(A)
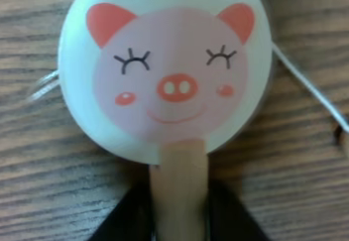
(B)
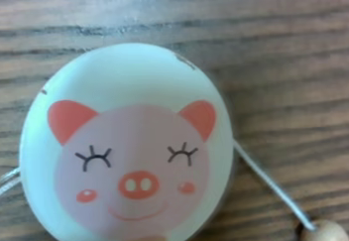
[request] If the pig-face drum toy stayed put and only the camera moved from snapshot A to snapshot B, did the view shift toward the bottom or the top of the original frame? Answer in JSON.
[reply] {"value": "the top"}
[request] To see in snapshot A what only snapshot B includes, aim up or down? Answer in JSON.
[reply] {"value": "up"}
